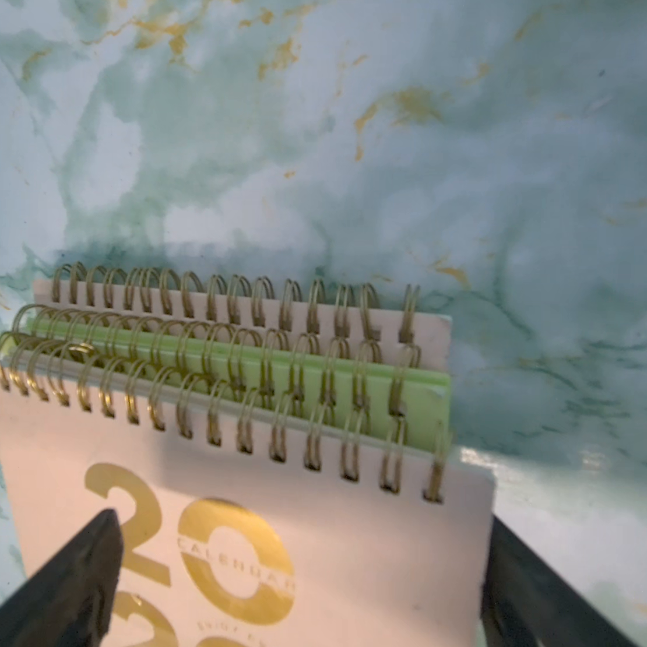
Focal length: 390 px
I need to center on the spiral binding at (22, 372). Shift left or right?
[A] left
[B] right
[A] left
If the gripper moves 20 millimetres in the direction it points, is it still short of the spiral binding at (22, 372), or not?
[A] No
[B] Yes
[B] Yes
